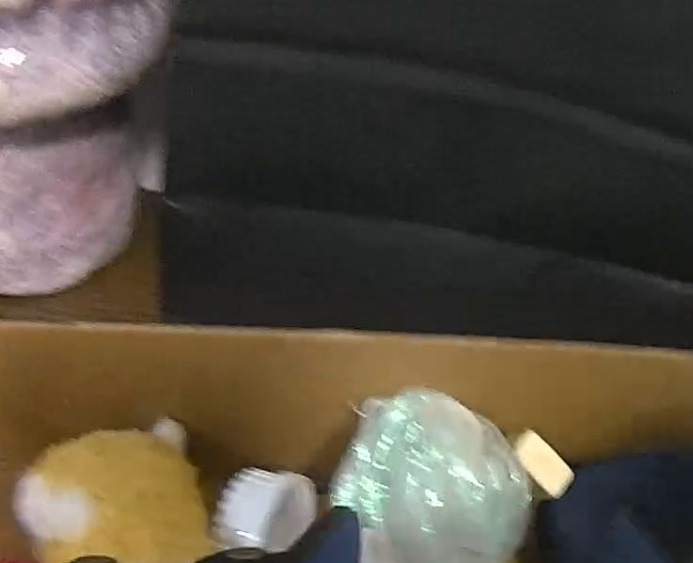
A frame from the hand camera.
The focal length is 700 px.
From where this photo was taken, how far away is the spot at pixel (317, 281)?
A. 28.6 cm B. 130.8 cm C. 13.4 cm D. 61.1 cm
A. 28.6 cm

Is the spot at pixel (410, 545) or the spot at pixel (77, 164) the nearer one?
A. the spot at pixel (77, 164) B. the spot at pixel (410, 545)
B. the spot at pixel (410, 545)

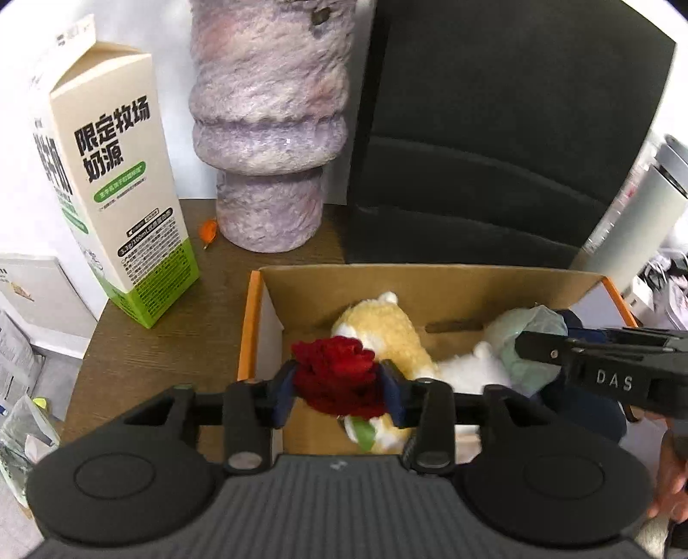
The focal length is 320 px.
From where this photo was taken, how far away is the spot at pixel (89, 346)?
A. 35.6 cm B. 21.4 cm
B. 21.4 cm

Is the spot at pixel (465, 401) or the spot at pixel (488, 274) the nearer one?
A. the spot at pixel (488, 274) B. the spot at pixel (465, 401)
B. the spot at pixel (465, 401)

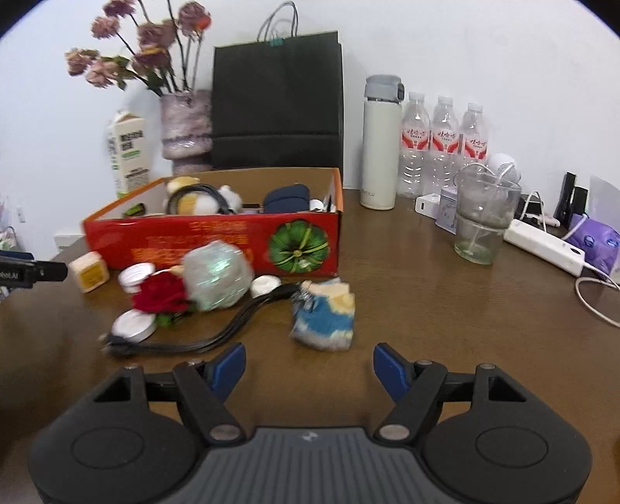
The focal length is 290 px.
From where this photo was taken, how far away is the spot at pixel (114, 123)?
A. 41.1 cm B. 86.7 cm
A. 41.1 cm

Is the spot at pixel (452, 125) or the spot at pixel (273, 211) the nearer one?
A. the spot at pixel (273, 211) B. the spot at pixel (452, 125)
A. the spot at pixel (273, 211)

